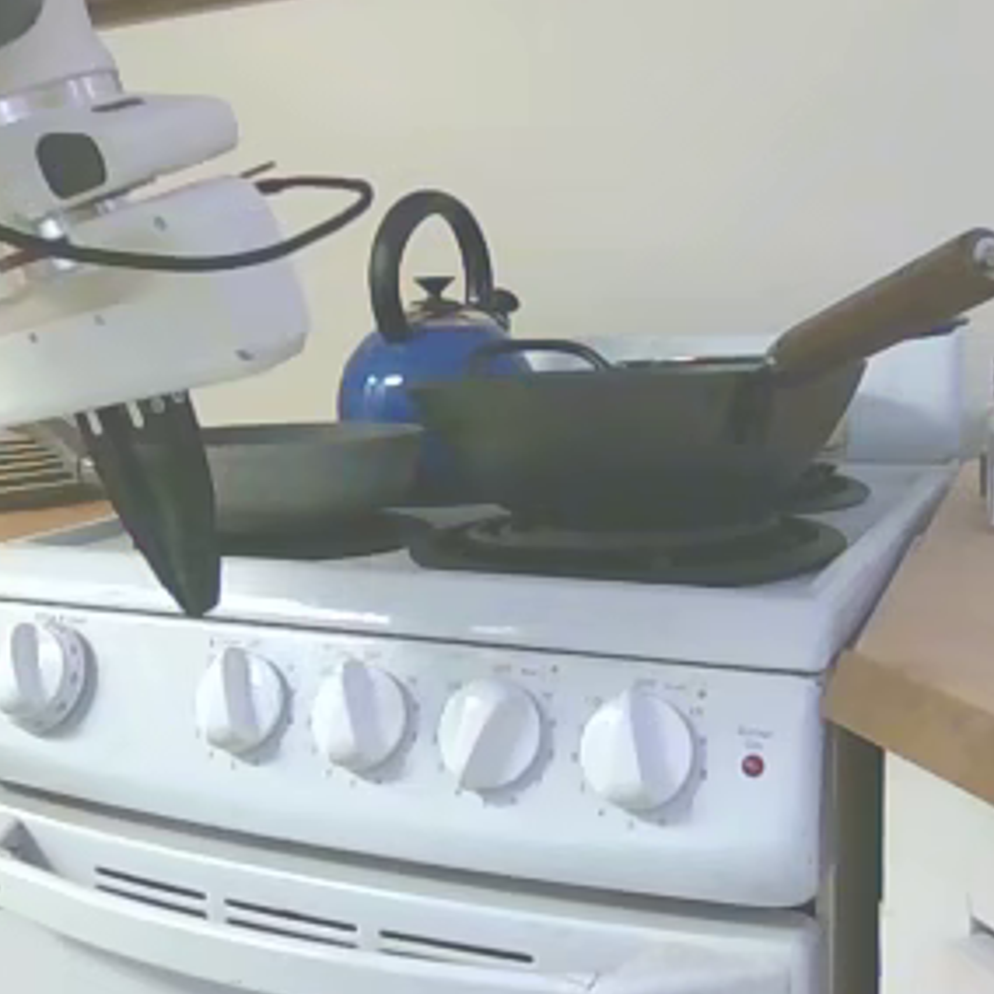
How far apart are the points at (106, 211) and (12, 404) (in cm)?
13.1
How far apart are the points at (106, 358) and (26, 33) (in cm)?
12.7
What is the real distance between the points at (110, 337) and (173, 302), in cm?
4.3
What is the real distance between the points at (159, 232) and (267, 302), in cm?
4.7
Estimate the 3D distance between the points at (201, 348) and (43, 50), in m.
0.127
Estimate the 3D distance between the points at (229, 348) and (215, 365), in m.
0.013
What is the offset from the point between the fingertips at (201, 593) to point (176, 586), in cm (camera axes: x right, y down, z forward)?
-0.9, -0.4, -0.8
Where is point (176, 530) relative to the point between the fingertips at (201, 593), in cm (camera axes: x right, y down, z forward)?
-0.7, -2.9, -2.4
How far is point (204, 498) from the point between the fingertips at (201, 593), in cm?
4.4
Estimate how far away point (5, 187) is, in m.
0.522
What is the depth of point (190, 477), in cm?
58.5
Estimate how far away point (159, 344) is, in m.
0.535
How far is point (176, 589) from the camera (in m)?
0.597
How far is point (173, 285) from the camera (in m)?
0.519
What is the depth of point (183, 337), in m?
0.525
